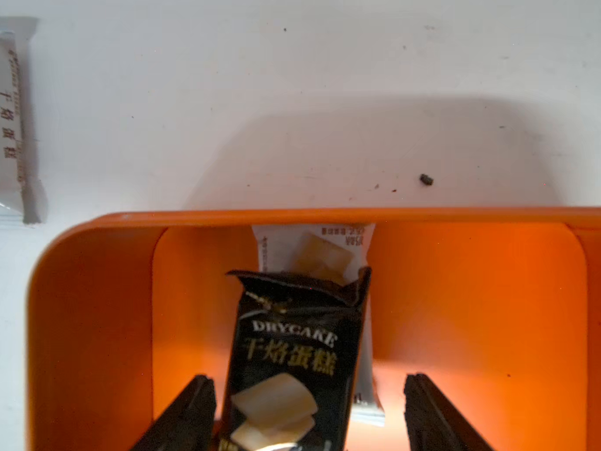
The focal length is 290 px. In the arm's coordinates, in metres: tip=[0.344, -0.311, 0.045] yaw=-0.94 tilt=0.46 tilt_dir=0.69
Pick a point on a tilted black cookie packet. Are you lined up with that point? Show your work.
Tilted black cookie packet: at (295, 363)
Spot straight below the gripper: (311, 386)
Error right in the image ≈ -0.005 m
Error up in the image ≈ 0.006 m
Image right, in the arm's axes = (cos(yaw), sin(yaw)) = (cos(-0.94), sin(-0.94)) = (0.590, -0.808)
Image up, in the arm's axes = (-sin(yaw), cos(yaw)) = (0.808, 0.590)
Move = error right × image right + error up × image up = -0.005 × (0.590, -0.808) + 0.006 × (0.808, 0.590) = (0.002, 0.008) m
New position = tip + move = (0.344, -0.311) + (0.002, 0.008) = (0.346, -0.303) m
Length of the move = √(0.002² + 0.008²) = 0.008 m
Lined up (within 0.02 m)? 0.008 < 0.02, so yes
